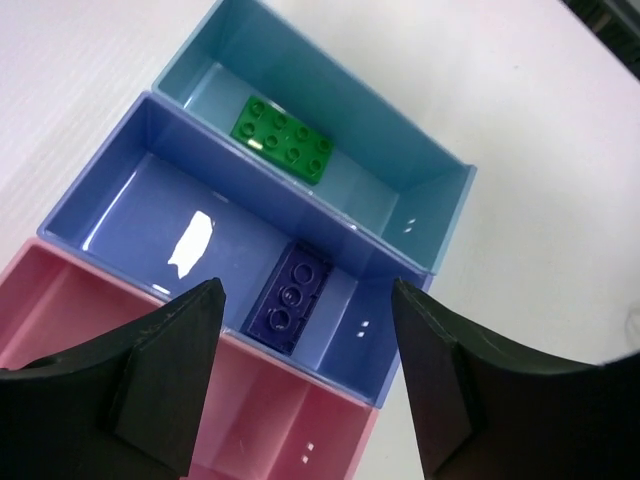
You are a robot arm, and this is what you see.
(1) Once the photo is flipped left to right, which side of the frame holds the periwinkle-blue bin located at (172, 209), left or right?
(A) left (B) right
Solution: B
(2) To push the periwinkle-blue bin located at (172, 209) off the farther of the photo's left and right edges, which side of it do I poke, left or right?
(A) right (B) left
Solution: B
